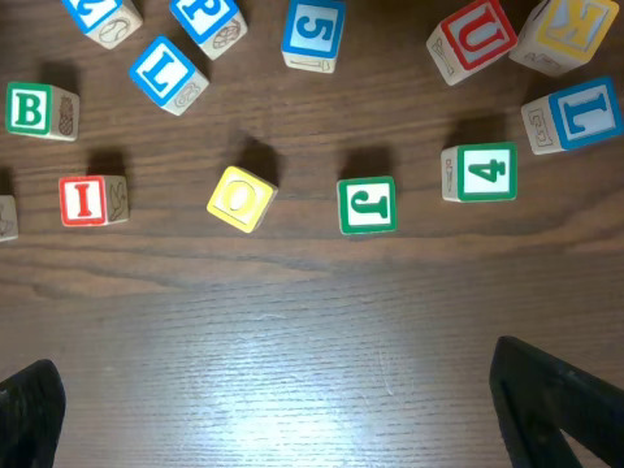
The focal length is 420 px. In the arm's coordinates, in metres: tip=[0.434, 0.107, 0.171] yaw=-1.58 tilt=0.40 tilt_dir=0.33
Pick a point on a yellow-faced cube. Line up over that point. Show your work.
Yellow-faced cube: at (243, 195)
Where the gripper would land: (303, 272)
Gap right in the picture ≈ -0.032 m
Gap up in the picture ≈ 0.048 m
Picture right, in the arm's axes = (cos(yaw), sin(yaw)) = (cos(-1.58), sin(-1.58)) = (-0.009, -1.000)
Picture up, in the arm's axes = (-sin(yaw), cos(yaw)) = (1.000, -0.009)
Move = gap right × picture right + gap up × picture up = -0.032 × (-0.009, -1.000) + 0.048 × (1.000, -0.009) = (0.048, 0.032) m
New position = tip + move = (0.434, 0.107) + (0.048, 0.032) = (0.482, 0.139) m
Length of the move = √(0.048² + 0.032²) = 0.058 m
Already lined up (within 0.02 m)? 0.058 ≥ 0.02, so no
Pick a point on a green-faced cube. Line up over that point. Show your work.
Green-faced cube: at (477, 164)
Where the gripper would land: (303, 272)
Gap right in the picture ≈ 0.093 m
Gap up in the picture ≈ 0.065 m
Picture right, in the arm's axes = (cos(yaw), sin(yaw)) = (cos(-1.58), sin(-1.58)) = (-0.009, -1.000)
Picture up, in the arm's axes = (-sin(yaw), cos(yaw)) = (1.000, -0.009)
Move = gap right × picture right + gap up × picture up = 0.093 × (-0.009, -1.000) + 0.065 × (1.000, -0.009) = (0.064, -0.094) m
New position = tip + move = (0.434, 0.107) + (0.064, -0.094) = (0.498, 0.013) m
Length of the move = √(0.064² + (-0.094)²) = 0.114 m
Already lined up (within 0.02 m)? 0.114 ≥ 0.02, so no
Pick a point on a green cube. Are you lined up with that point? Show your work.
Green cube: at (40, 108)
Where the gripper would land: (303, 272)
Gap right in the picture ≈ -0.156 m
Gap up in the picture ≈ 0.099 m
Picture right, in the arm's axes = (cos(yaw), sin(yaw)) = (cos(-1.58), sin(-1.58)) = (-0.009, -1.000)
Picture up, in the arm's axes = (-sin(yaw), cos(yaw)) = (1.000, -0.009)
Move = gap right × picture right + gap up × picture up = -0.156 × (-0.009, -1.000) + 0.099 × (1.000, -0.009) = (0.100, 0.155) m
New position = tip + move = (0.434, 0.107) + (0.100, 0.155) = (0.534, 0.262) m
Length of the move = √(0.100² + 0.155²) = 0.184 m
Lined up (within 0.02 m)? 0.184 ≥ 0.02, so no
